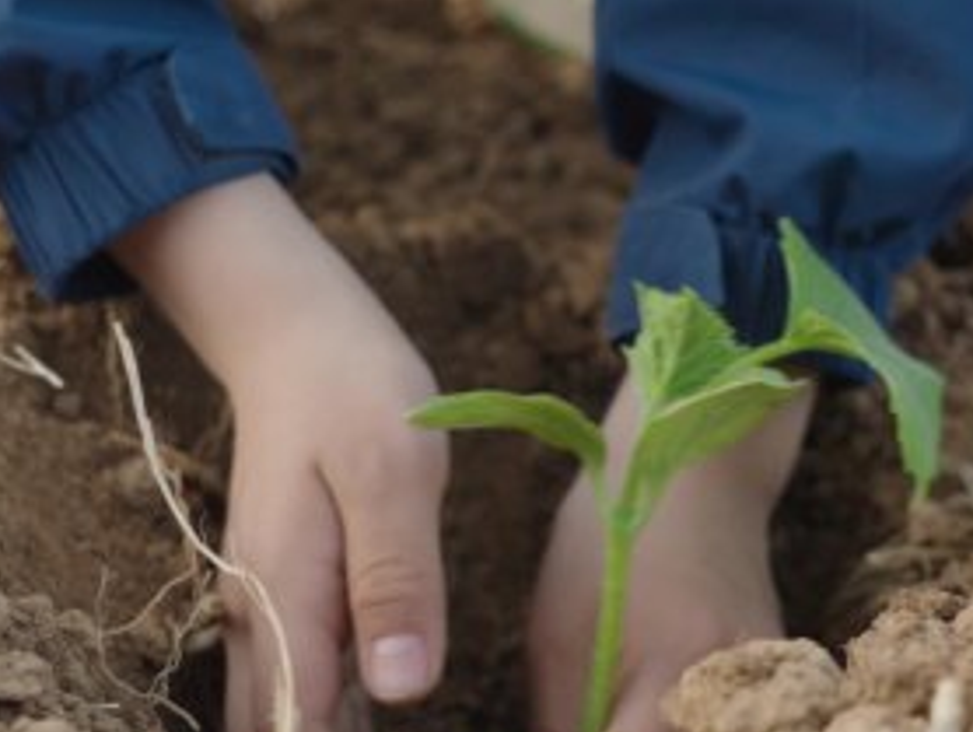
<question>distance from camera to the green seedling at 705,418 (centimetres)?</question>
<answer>approximately 94.4 cm</answer>
